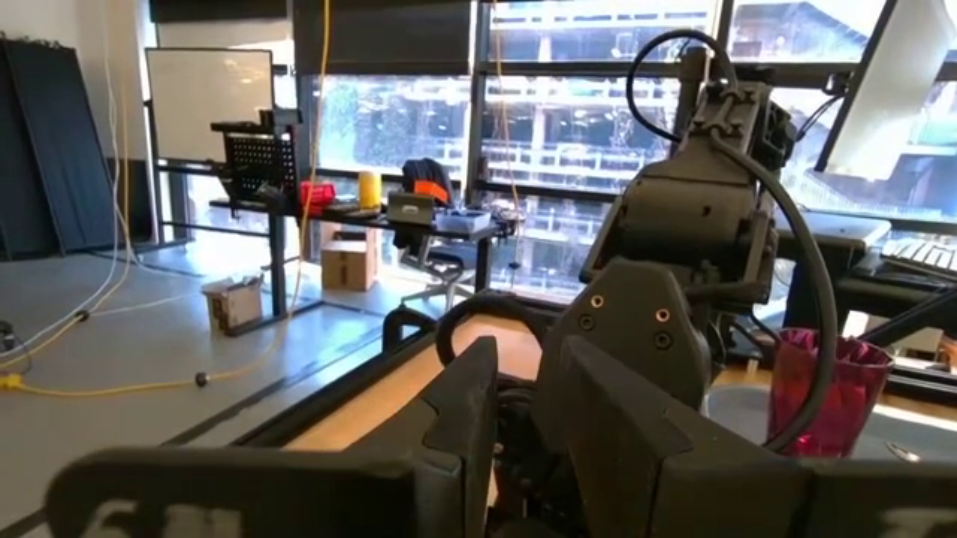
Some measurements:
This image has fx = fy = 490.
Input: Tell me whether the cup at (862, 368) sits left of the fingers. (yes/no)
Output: No
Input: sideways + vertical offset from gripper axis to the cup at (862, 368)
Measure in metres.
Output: 0.302m to the right, then 0.153m down
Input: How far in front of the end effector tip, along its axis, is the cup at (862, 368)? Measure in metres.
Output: 0.250m
